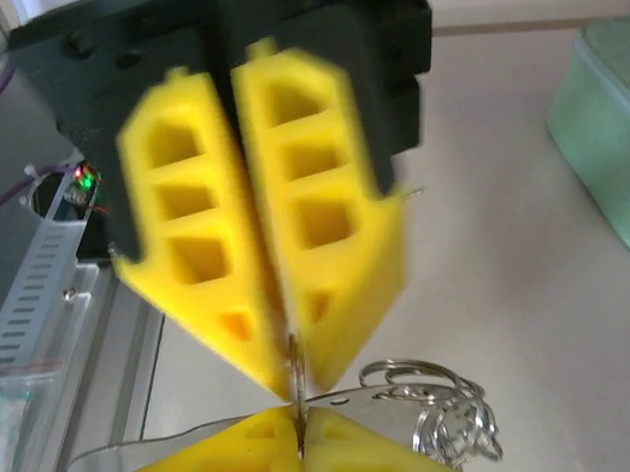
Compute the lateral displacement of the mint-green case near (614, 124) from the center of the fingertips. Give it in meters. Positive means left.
-0.242
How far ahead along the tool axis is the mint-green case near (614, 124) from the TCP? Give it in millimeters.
304
